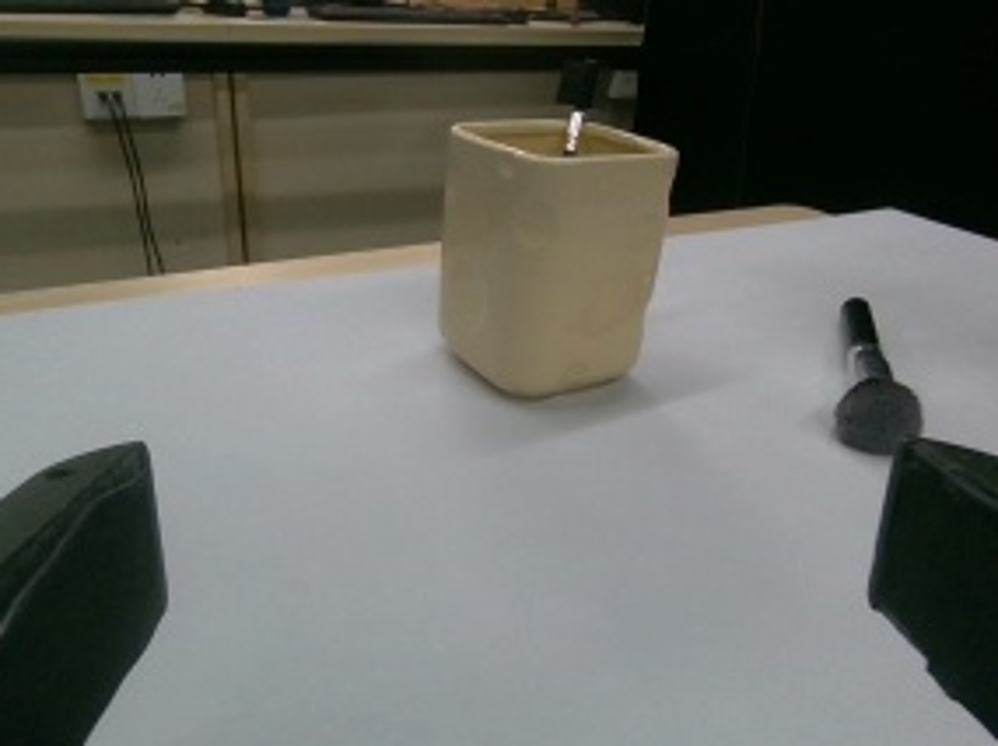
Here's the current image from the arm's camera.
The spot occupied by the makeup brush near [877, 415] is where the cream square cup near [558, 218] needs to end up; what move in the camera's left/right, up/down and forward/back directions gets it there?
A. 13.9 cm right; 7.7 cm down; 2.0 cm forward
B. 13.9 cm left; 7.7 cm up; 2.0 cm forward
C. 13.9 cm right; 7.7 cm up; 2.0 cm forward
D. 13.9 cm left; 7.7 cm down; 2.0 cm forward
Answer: A. 13.9 cm right; 7.7 cm down; 2.0 cm forward
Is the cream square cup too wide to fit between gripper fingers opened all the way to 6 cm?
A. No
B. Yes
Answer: B. Yes
